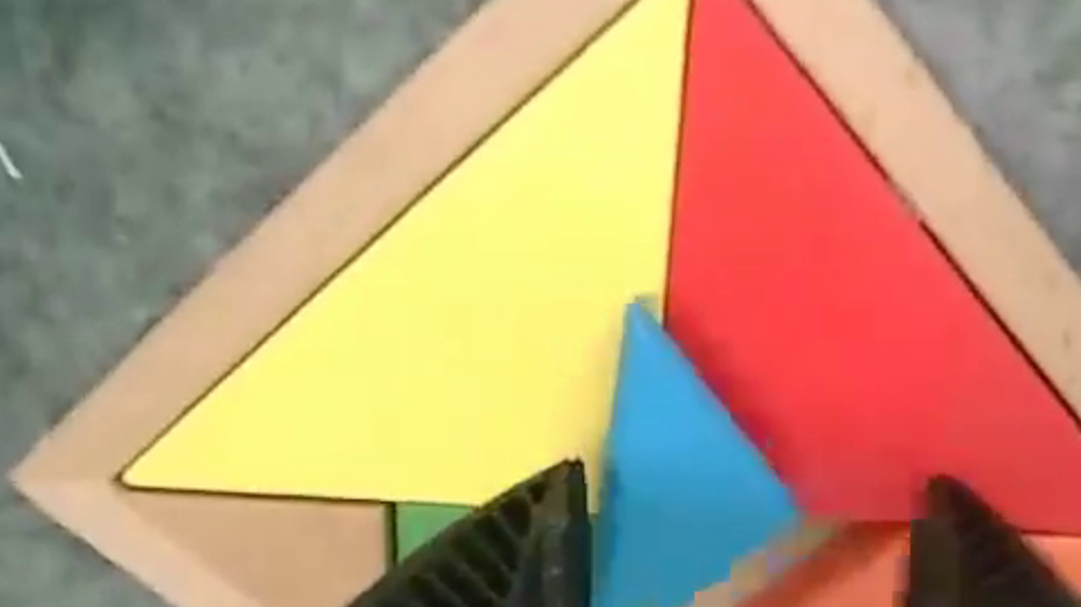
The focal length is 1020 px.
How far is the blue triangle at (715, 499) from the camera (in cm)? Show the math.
Real span ≈ 2.7 cm
Edge pixels: (604, 483), (802, 512)
Span in the image = sqrt((802 - 604)^2 + (512 - 483)^2) = 200 px
Depth = focal length * real span / span in the image = 1020 * 2.7 / 200 = 13.8 cm
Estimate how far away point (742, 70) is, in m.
0.119
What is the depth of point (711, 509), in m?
0.137
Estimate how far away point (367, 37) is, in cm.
12.4
